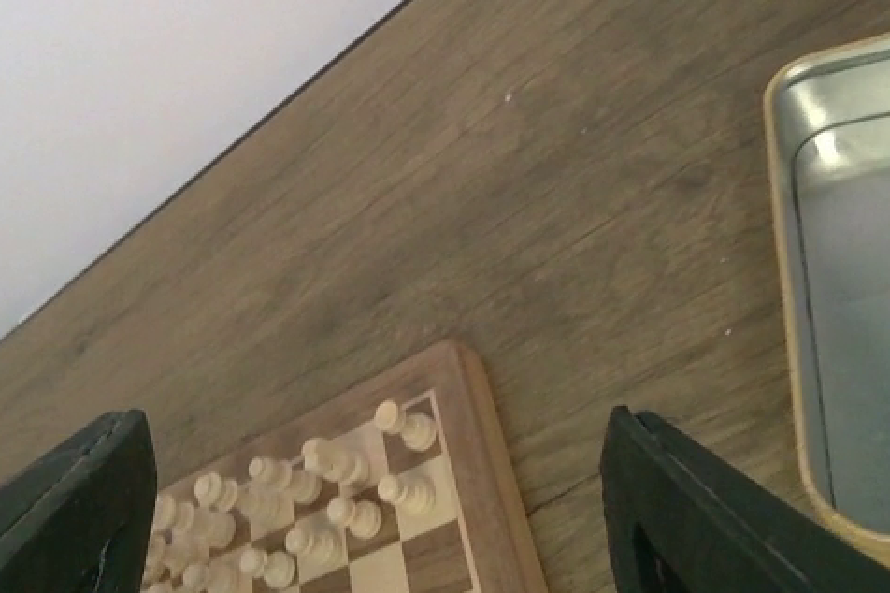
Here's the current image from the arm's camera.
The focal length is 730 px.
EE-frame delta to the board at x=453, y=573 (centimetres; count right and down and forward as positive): 3.4, 20.3, 13.9
